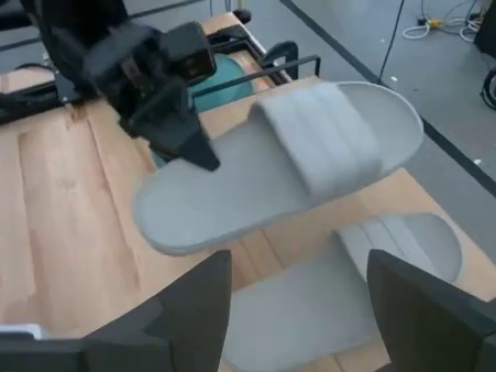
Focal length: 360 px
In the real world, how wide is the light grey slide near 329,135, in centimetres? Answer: 10 centimetres.
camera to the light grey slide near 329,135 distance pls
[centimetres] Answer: 28 centimetres.
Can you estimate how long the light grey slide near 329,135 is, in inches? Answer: 10 inches.
